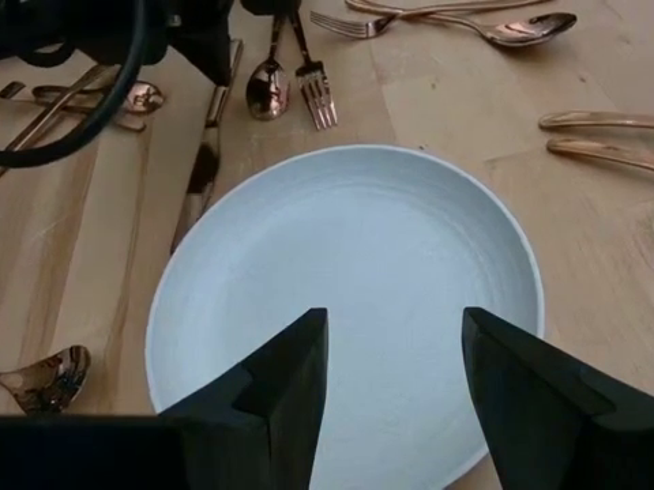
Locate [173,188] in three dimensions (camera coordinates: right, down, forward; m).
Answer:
(-0.110, -0.041, 0.325)

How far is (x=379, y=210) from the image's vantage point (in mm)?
263

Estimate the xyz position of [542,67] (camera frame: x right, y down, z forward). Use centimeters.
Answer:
(15.6, -12.8, 30.7)

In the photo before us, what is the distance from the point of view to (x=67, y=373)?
9.88 inches

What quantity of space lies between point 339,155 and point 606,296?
165mm

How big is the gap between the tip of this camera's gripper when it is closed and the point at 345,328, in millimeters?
125

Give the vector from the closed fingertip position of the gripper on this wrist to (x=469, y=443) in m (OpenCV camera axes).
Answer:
(0.041, 0.062, 0.068)

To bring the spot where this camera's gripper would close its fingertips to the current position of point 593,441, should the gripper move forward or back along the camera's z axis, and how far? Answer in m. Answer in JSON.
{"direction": "back", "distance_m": 0.053}

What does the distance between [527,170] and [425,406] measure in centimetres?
15.5

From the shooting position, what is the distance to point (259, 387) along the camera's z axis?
66mm

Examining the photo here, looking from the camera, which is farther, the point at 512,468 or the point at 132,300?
the point at 132,300

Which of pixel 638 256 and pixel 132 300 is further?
pixel 132 300

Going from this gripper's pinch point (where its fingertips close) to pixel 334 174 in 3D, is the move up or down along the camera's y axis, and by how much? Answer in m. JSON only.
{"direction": "up", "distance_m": 0.062}

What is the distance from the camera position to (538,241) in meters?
0.23

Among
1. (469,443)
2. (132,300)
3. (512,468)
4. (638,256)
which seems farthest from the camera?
(132,300)

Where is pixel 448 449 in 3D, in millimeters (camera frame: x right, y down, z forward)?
(51, 86, 180)

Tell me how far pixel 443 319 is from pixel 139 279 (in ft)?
0.62

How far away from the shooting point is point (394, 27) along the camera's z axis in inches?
14.68

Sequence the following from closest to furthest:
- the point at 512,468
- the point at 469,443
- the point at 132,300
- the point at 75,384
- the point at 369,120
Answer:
1. the point at 512,468
2. the point at 469,443
3. the point at 75,384
4. the point at 132,300
5. the point at 369,120

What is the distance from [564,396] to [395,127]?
26.7cm

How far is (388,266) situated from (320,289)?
0.131ft

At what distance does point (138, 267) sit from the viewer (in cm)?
29.2

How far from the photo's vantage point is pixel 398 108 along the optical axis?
31.8 cm

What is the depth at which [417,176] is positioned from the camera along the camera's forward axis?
0.834 feet

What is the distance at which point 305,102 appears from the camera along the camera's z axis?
344 millimetres

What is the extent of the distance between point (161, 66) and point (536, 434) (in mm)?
446

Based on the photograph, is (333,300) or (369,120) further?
(369,120)
